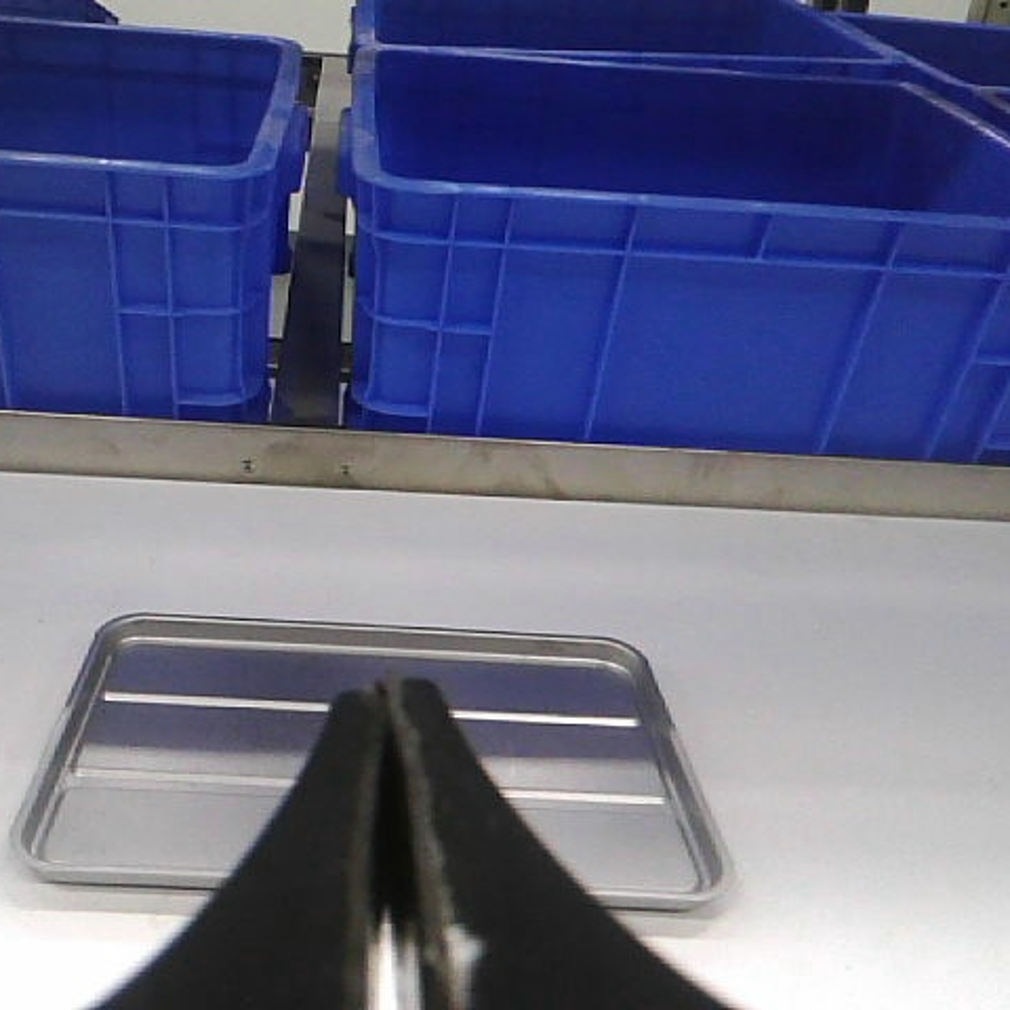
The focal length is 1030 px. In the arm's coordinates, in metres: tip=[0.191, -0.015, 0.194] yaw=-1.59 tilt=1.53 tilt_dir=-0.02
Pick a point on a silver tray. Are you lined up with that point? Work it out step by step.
Silver tray: pixel (224, 750)
Spot straight below the gripper: below the picture
Error right in the picture ≈ -0.048 m
Error up in the picture ≈ 0.225 m
Picture right, in the arm's axes = (cos(yaw), sin(yaw)) = (cos(-1.59), sin(-1.59)) = (-0.019, -1.000)
Picture up, in the arm's axes = (-sin(yaw), cos(yaw)) = (1.000, -0.019)
Move = error right × picture right + error up × picture up = -0.048 × (-0.019, -1.000) + 0.225 × (1.000, -0.019) = (0.226, 0.044) m
New position = tip + move = (0.191, -0.015) + (0.226, 0.044) = (0.417, 0.029) m
Distance to move = √(0.226² + 0.044²) = 0.230 m
Lined up (within 0.02 m)? 0.230 ≥ 0.02, so no
